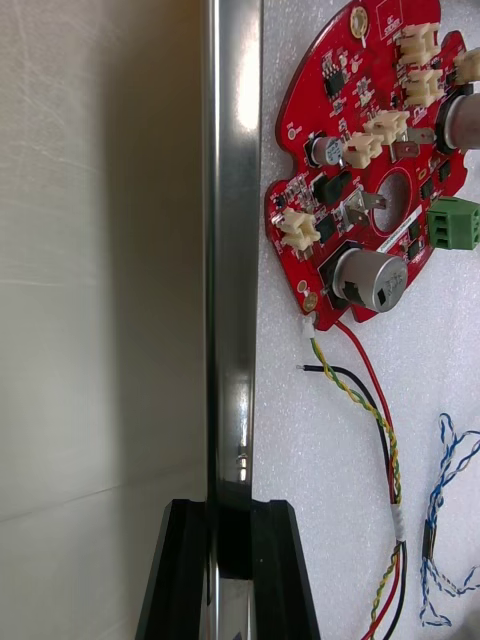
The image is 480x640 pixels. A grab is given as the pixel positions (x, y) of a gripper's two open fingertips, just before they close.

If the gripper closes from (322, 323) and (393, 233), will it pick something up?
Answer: Yes

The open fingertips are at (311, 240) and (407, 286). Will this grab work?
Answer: Yes

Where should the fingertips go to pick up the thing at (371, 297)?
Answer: [[345, 330], [373, 220]]

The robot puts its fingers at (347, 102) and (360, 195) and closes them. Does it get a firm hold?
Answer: Yes

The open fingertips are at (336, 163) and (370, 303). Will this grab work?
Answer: No

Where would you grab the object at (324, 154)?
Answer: [[345, 53], [380, 218]]

